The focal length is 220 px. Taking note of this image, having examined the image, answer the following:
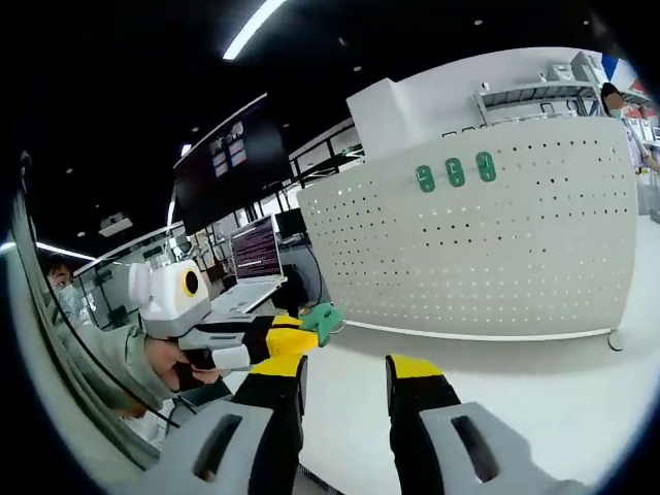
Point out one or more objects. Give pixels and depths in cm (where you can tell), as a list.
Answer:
- plate (495, 248): 28.1 cm
- white table (535, 383)
- dark wall screen (232, 165): 65.6 cm
- green hook (325, 319): 18.6 cm
- laptop (253, 258): 84.1 cm

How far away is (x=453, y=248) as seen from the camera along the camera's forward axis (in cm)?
33.0

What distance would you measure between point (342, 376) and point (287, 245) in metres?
2.781

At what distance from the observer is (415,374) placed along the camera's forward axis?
77mm

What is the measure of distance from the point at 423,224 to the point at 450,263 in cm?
8.2

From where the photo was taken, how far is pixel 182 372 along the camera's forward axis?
155 mm

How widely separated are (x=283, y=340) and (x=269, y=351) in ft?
0.048

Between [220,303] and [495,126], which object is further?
[220,303]

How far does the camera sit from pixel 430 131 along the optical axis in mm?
2300

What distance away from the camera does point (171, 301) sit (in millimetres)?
141

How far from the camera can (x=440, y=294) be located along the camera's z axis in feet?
1.226

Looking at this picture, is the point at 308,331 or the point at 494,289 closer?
the point at 308,331

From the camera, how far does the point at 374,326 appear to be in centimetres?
51.6

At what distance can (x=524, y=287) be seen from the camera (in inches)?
10.35

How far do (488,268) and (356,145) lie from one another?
3859 mm

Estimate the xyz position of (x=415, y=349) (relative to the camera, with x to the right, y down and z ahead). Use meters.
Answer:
(0.148, 0.196, 0.399)

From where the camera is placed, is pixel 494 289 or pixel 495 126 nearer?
pixel 495 126

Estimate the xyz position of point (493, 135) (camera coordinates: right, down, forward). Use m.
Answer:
(0.215, -0.168, 0.222)
